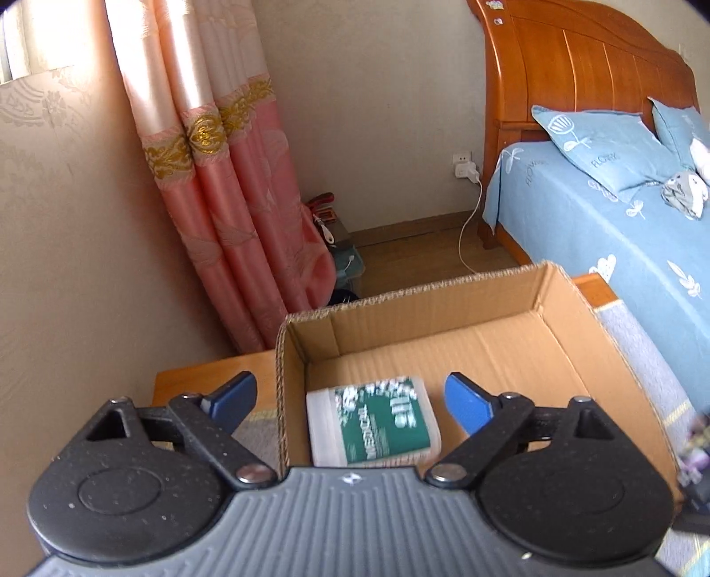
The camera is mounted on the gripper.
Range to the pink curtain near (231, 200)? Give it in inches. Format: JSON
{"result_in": 16.7}
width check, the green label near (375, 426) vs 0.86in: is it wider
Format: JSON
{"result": true}
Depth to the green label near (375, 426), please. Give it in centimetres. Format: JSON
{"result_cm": 20.2}
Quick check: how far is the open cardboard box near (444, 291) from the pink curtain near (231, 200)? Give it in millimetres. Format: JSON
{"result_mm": 316}
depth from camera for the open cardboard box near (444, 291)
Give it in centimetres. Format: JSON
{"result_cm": 26.8}
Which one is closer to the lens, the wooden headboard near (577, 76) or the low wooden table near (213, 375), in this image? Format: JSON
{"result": "low wooden table"}
